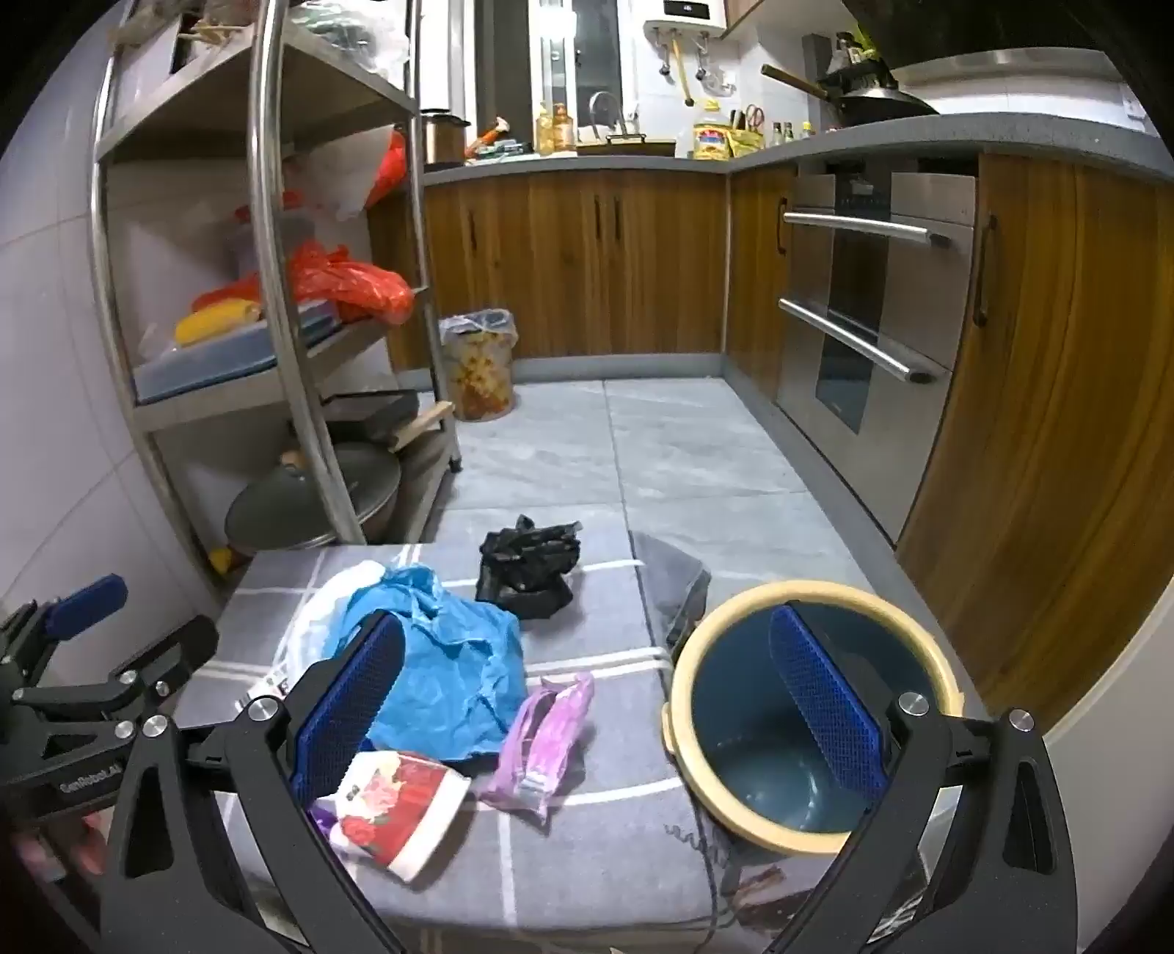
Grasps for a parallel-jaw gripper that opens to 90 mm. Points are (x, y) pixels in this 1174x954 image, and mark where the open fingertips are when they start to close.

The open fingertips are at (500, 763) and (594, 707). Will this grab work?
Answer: No

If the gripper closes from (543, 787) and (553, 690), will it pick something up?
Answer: No

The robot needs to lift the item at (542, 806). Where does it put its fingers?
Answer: [[506, 727], [587, 758]]

